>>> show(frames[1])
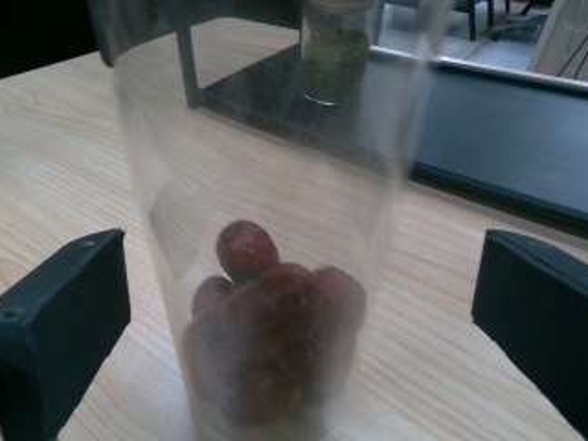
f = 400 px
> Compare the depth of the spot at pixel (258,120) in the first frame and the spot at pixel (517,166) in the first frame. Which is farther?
the spot at pixel (517,166) in the first frame
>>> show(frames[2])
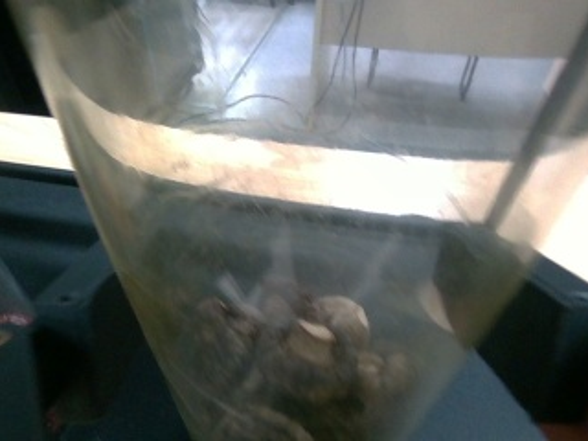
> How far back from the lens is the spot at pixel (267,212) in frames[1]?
0.077 m
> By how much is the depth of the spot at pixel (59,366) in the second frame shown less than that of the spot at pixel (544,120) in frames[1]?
0.250 m
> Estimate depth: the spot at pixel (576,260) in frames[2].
0.208 m
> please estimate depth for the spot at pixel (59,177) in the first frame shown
0.252 m
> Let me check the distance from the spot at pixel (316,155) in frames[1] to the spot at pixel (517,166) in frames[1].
0.232 m
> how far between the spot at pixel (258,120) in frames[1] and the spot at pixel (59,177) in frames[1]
0.237 m
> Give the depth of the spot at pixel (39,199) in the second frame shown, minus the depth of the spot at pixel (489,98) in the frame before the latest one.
-0.128 m
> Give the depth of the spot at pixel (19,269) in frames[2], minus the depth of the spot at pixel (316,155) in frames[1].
0.104 m
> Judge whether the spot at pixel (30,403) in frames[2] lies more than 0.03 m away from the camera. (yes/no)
yes
